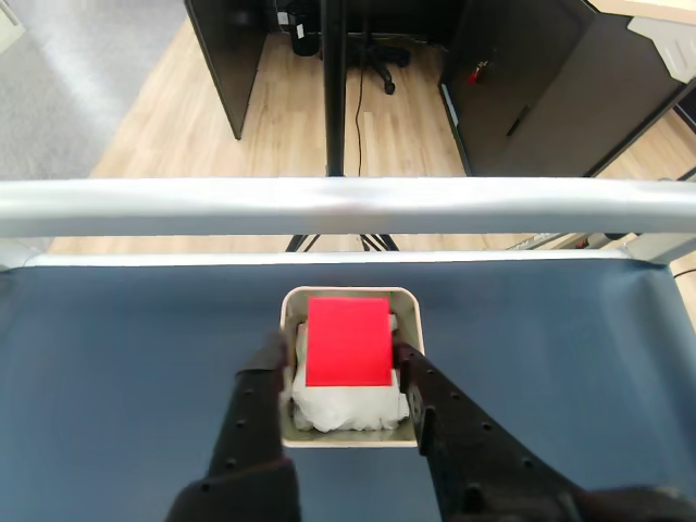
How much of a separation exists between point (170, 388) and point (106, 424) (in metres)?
0.042

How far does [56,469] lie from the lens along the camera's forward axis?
0.731 feet

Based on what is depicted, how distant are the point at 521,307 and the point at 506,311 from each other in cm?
1.3

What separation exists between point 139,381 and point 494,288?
26.4cm

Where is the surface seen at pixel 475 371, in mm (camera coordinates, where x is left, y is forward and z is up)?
(-90, 264, -73)

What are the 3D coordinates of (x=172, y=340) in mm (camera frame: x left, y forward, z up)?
(122, 267, -53)

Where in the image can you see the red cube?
[348, 343]

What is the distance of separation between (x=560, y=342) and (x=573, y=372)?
0.022 metres

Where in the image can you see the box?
(408, 308)

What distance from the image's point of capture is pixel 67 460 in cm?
22.6

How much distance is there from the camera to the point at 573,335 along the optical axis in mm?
280

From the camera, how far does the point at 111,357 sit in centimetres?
25.9

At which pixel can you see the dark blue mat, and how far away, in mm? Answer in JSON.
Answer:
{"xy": [121, 360], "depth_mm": 258}

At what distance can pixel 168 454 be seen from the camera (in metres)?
0.230

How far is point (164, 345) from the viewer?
10.42 inches

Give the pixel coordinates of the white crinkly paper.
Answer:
(346, 406)

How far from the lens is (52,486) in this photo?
21.8 cm

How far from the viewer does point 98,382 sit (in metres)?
0.250
